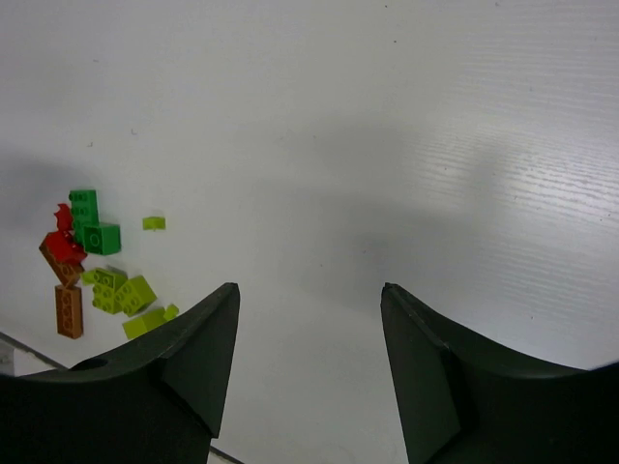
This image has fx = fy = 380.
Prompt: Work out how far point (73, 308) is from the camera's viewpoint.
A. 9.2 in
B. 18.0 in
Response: B. 18.0 in

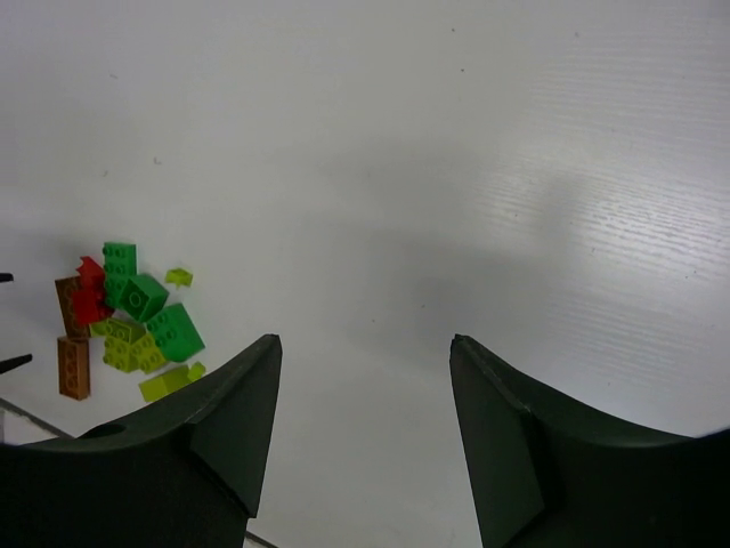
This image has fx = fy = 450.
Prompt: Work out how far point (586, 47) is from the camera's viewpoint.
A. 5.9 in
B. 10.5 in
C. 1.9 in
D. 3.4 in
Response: B. 10.5 in

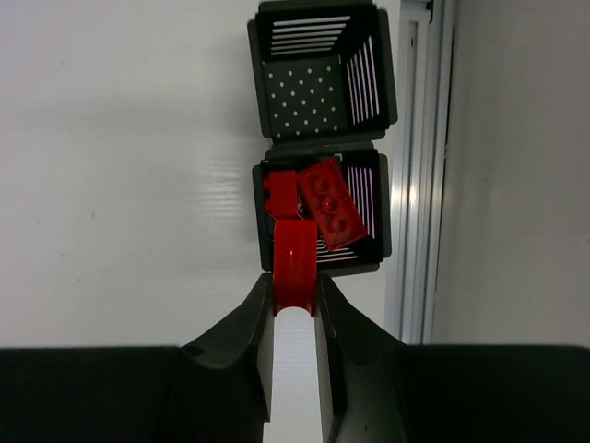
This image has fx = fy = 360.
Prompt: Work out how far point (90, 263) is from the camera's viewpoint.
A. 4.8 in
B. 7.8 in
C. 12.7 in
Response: C. 12.7 in

